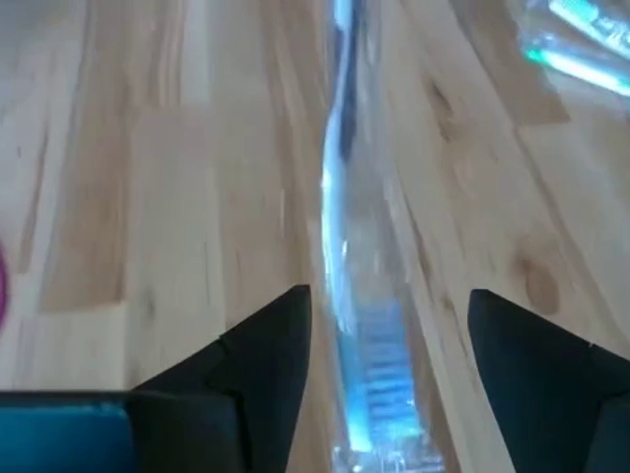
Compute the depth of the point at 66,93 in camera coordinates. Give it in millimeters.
About 263 mm.

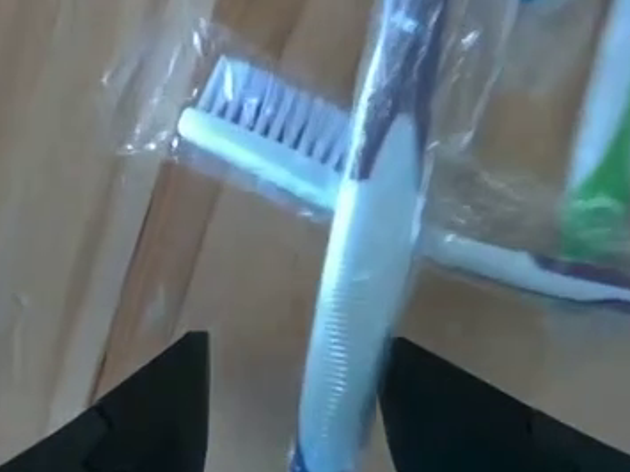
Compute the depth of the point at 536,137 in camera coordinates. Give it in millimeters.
About 117 mm.

